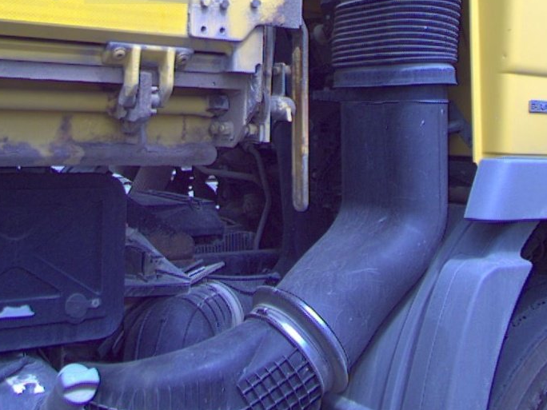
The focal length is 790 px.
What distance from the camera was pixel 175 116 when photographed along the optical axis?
2789 millimetres

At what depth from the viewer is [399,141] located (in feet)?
5.89

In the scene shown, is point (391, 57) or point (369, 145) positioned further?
point (369, 145)

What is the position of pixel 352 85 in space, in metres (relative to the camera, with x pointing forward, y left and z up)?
(1.73, -0.17, 0.25)

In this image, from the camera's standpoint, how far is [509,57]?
1.58m

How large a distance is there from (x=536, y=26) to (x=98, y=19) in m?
0.89

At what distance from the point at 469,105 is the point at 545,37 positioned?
233 millimetres

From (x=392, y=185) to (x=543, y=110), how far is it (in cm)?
93

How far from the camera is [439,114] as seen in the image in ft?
6.30

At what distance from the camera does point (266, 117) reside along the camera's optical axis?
2.40m

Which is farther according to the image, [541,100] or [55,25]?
[541,100]

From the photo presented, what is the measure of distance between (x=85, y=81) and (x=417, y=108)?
76 cm

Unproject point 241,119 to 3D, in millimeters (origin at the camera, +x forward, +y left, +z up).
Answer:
(2718, 112, 285)

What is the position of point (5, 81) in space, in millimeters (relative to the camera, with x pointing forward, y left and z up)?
(1115, 394, 173)

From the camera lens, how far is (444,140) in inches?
73.2

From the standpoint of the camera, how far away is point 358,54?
181cm

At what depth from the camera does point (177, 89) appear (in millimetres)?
1212

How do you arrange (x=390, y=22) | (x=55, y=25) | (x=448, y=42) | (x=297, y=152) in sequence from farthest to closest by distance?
1. (x=297, y=152)
2. (x=448, y=42)
3. (x=390, y=22)
4. (x=55, y=25)

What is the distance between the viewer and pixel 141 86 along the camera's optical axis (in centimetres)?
123

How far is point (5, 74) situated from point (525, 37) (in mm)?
1100

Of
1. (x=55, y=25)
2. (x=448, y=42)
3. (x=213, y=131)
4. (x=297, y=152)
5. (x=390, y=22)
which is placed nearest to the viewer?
(x=55, y=25)

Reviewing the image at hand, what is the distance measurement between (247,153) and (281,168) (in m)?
0.44

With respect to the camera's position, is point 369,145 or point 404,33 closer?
point 404,33
